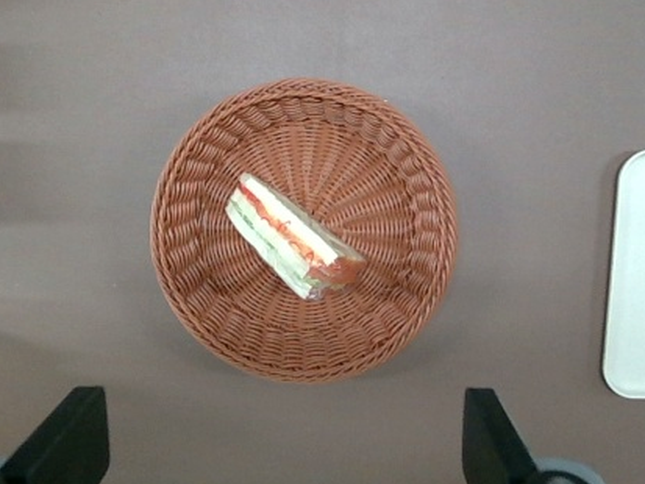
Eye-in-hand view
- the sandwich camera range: 53 centimeters
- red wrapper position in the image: Not in the image
